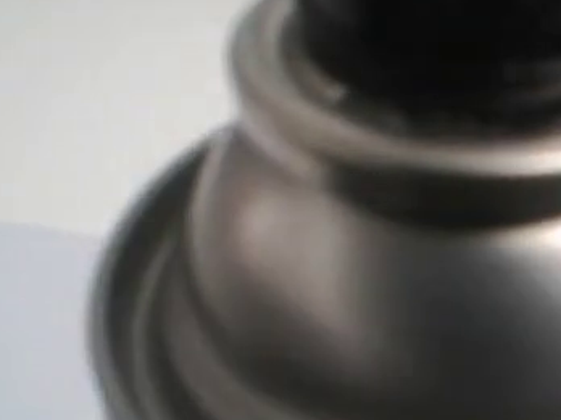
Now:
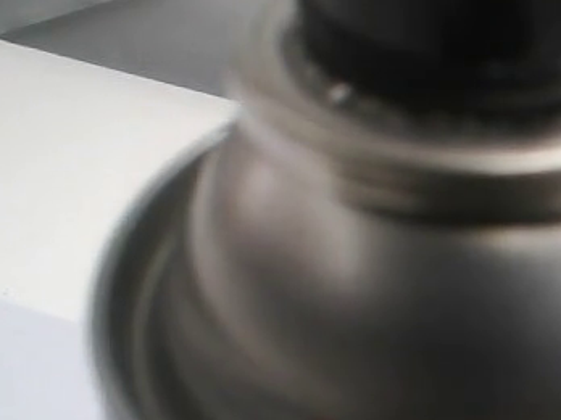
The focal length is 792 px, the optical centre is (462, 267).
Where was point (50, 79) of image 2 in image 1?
out of view
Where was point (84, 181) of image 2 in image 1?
out of view
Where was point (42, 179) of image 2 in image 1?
out of view
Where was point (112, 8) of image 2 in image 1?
out of view
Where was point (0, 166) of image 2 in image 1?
out of view
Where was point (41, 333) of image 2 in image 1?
out of view
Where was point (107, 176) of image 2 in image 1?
out of view
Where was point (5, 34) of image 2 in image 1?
out of view
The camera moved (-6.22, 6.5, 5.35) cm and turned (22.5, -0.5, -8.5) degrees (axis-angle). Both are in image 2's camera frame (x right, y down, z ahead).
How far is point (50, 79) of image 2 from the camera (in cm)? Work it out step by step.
In image 1: out of view, so can't triangulate
Depth ≈ 44.2 cm
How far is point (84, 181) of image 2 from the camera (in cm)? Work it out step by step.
In image 1: out of view, so can't triangulate
Depth ≈ 36.0 cm
